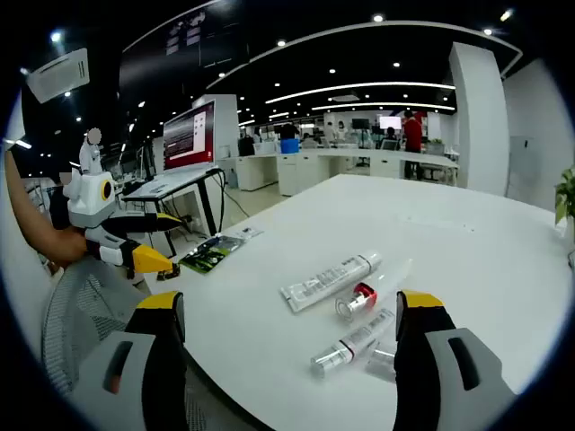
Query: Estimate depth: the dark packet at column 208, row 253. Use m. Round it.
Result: Approximately 0.44 meters.
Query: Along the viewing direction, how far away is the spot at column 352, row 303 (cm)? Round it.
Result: 24 centimeters.
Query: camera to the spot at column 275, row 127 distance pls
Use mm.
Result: Looks like 5150 millimeters.
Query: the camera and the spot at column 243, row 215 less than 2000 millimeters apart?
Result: No
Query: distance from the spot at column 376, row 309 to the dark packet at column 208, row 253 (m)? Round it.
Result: I'd say 0.39 meters.
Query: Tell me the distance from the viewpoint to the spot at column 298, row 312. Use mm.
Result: Maybe 266 millimeters.
